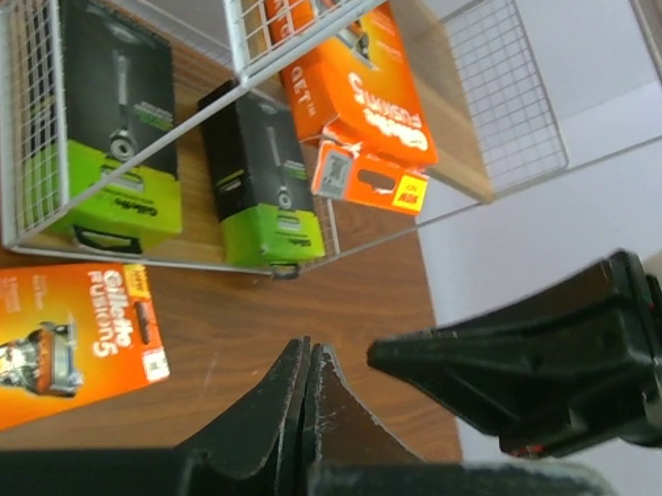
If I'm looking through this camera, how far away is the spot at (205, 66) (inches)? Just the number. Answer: 22.3
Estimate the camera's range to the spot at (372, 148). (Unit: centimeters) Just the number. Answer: 24.7
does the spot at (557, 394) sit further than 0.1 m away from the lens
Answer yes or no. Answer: Yes
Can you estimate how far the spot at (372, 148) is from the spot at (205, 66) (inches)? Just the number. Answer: 15.2
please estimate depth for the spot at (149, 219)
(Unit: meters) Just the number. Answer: 0.383
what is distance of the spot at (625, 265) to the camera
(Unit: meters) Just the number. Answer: 0.219
